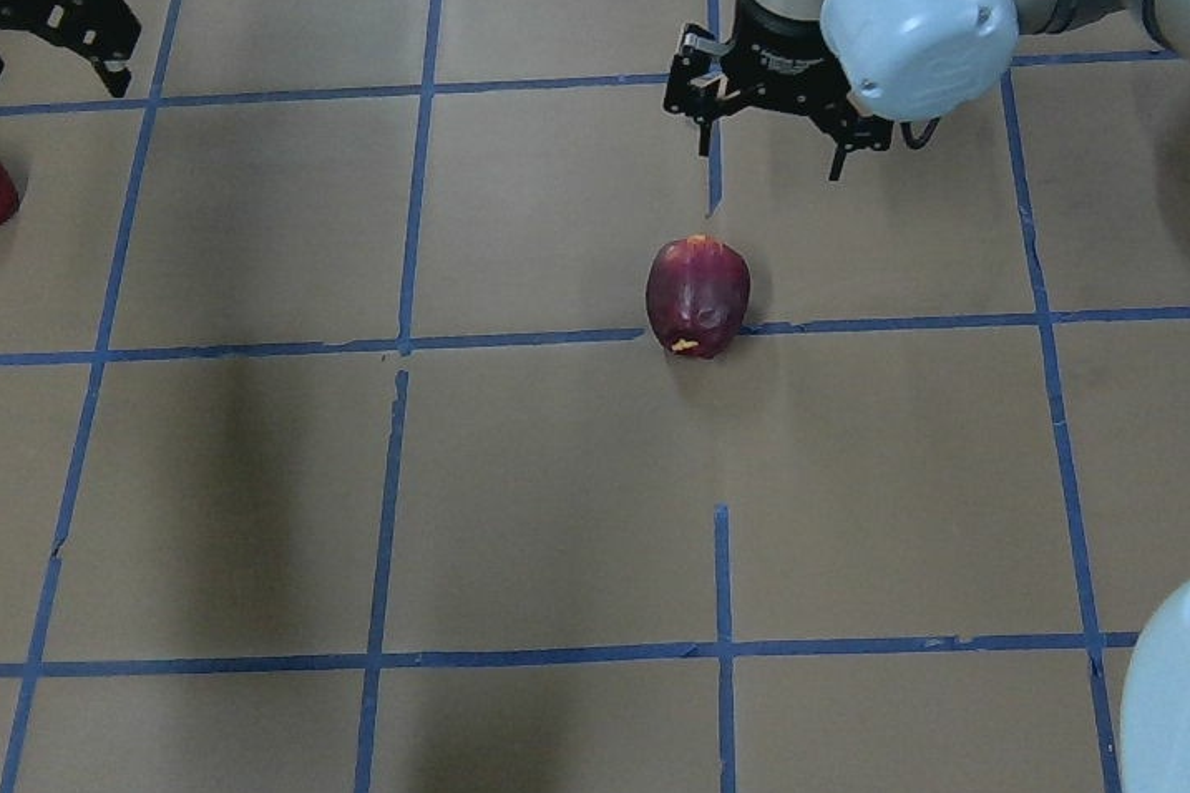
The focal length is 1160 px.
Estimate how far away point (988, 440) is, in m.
0.835
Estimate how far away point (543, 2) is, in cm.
103.2
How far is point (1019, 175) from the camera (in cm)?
92.7
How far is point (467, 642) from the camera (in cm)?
79.6
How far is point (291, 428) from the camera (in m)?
0.868
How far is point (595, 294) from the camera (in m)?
0.904
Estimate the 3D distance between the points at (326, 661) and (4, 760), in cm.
22.2
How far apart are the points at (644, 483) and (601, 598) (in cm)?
8.7
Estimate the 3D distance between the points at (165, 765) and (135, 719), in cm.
4.1
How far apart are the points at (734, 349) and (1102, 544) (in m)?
0.293
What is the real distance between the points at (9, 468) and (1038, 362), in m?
0.773
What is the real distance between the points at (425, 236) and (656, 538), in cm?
31.7
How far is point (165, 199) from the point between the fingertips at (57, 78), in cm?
15.9
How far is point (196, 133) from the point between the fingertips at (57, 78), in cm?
17.9
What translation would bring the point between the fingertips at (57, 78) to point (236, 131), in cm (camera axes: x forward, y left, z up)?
17.5, -5.7, -0.4
